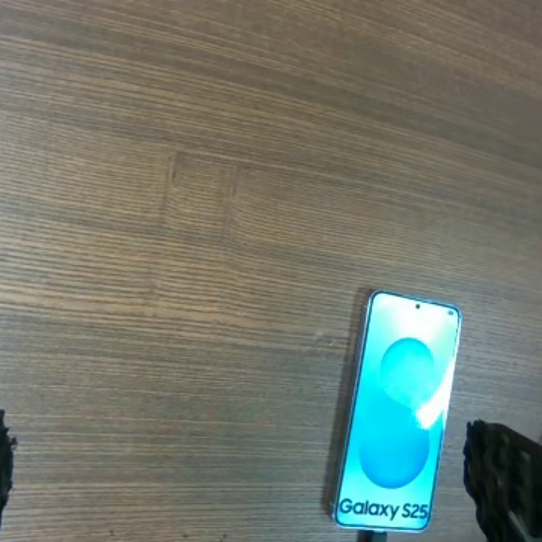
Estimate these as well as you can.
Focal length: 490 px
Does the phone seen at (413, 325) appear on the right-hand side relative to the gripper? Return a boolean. True
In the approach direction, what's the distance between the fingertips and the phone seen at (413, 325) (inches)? 7.6
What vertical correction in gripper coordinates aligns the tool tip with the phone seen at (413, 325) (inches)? down 3.8
